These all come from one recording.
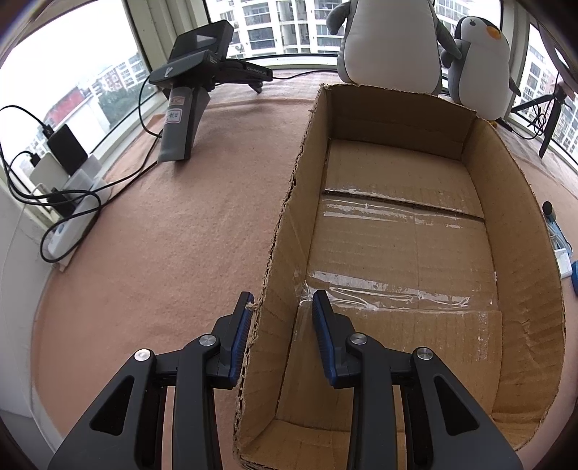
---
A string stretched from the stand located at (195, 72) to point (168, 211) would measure 16 centimeters.
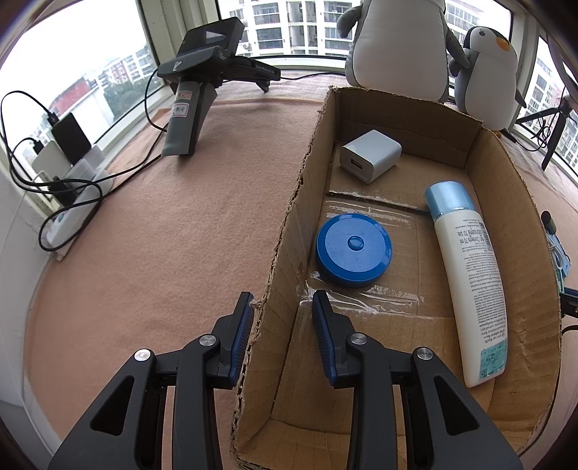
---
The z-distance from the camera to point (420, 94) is 24 centimeters.
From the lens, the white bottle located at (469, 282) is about 10 centimeters away.
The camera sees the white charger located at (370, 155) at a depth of 16 centimeters.
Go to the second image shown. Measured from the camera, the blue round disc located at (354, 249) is 13 centimeters away.
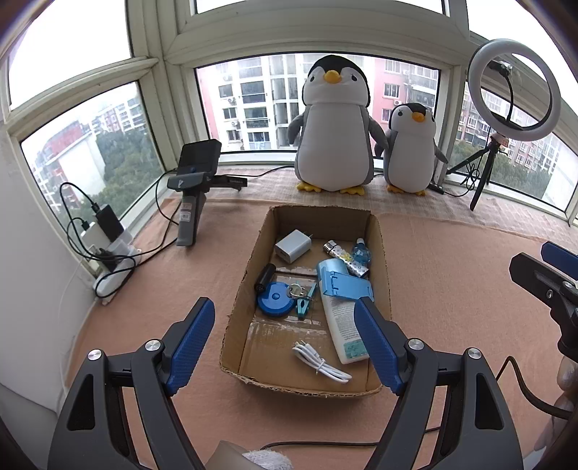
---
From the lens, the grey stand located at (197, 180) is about 37 centimeters away.
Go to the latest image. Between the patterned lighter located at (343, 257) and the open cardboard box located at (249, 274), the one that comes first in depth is the open cardboard box.
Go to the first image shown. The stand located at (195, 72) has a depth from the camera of 18 centimeters.
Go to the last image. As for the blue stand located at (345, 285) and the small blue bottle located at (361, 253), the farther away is the small blue bottle.
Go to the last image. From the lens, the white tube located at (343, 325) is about 24 centimeters away.
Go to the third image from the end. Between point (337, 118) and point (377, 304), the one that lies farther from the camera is point (337, 118).
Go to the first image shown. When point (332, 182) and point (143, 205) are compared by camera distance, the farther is point (143, 205).
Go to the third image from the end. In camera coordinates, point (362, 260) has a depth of 14 centimeters.
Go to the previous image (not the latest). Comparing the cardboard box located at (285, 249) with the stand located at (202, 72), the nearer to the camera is the cardboard box.
